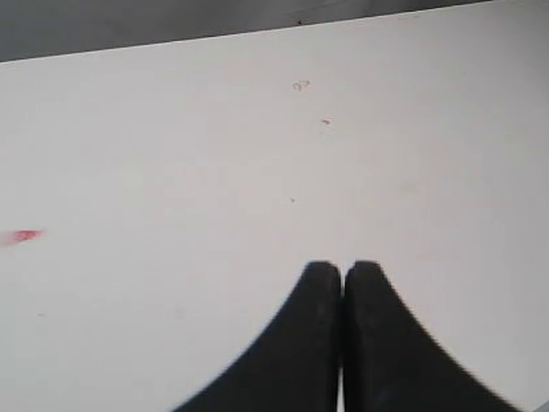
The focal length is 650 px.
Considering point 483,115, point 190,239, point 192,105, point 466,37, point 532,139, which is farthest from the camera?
point 466,37

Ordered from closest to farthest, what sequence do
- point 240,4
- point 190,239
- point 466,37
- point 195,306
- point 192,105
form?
point 195,306 < point 190,239 < point 192,105 < point 466,37 < point 240,4

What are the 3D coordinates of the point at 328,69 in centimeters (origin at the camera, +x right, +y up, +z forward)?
(4.8, 12.3, 58.1)

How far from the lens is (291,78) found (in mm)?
575

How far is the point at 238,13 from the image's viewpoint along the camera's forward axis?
951 millimetres

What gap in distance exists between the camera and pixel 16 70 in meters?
0.649

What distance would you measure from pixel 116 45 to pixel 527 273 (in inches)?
29.82

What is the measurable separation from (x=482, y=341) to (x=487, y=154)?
6.63 inches

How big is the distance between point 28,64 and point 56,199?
250 mm

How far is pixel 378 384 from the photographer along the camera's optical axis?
7.6 centimetres

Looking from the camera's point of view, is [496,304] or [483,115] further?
[483,115]

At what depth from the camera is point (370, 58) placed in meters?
0.589

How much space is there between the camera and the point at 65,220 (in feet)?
1.463

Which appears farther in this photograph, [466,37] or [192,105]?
[466,37]

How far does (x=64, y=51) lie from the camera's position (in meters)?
0.957

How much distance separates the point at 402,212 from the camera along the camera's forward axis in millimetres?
410

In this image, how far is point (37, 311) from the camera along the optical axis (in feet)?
1.249

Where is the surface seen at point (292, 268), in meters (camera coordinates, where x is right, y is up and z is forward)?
(0.011, -0.036, 0.382)

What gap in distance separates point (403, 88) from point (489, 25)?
15.1cm

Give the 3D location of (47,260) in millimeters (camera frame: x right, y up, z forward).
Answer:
(-137, -32, 416)

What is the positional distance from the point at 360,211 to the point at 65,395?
0.639 ft

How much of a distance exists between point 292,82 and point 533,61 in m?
0.212

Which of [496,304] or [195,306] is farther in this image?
[195,306]
